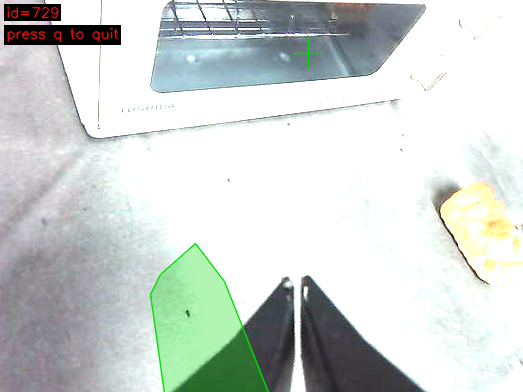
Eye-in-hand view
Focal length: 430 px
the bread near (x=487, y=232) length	4.0 inches
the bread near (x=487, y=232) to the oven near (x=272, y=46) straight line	11.6 inches
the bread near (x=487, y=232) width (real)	2.3 inches
